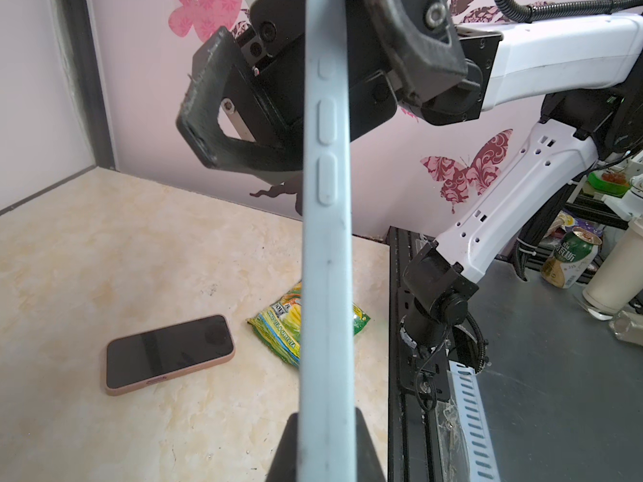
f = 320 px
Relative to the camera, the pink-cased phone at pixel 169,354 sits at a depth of 40.9 centimeters.
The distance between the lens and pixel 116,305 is 46.5 centimeters.
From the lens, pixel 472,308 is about 59.8 centimeters away.
